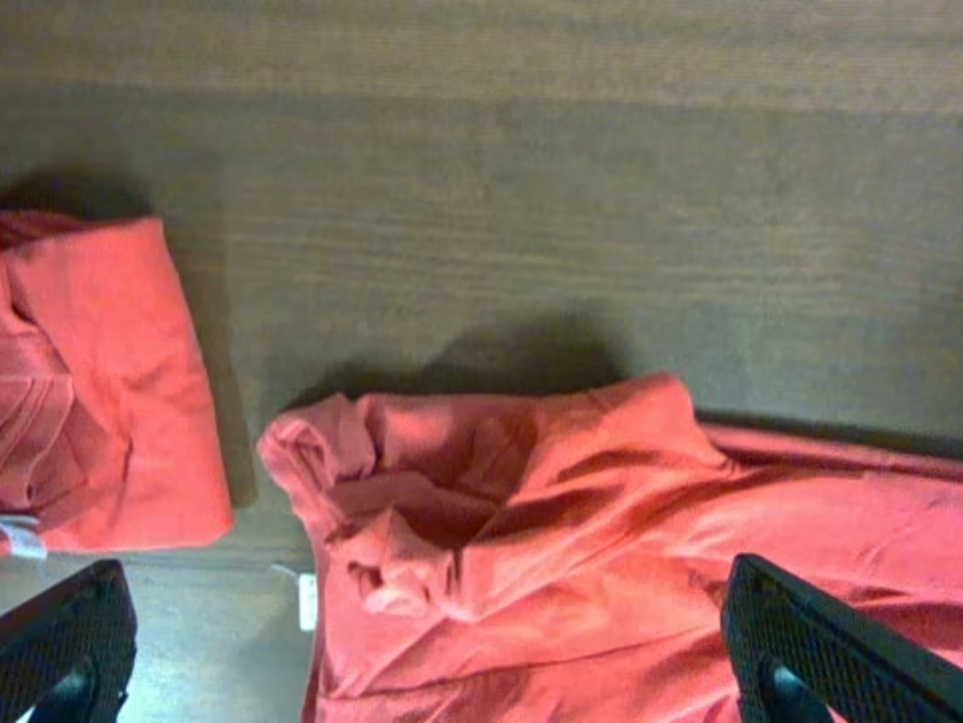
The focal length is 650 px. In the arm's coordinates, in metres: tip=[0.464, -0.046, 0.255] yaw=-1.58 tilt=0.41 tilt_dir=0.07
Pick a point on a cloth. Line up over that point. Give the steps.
Cloth: at (532, 525)
Spot straight below the gripper: (447, 408)
Offset right in the image ≈ 0.040 m
Offset up in the image ≈ -0.050 m
Image right, in the arm's axes = (cos(yaw), sin(yaw)) = (cos(-1.58), sin(-1.58)) = (-0.009, -1.000)
Image up, in the arm's axes = (-sin(yaw), cos(yaw)) = (1.000, -0.009)
Move = offset right * image right + offset up * image up = 0.040 * (-0.009, -1.000) + (-0.050) * (1.000, -0.009) = (-0.050, -0.040) m
Target = tip + move = (0.464, -0.046) + (-0.050, -0.040) = (0.414, -0.086) m
Distance to move = sqrt((-0.050)^2 + (-0.040)^2) = 0.064 m
Lined up to begin with (within 0.02 m)? 0.064 >= 0.02, so no
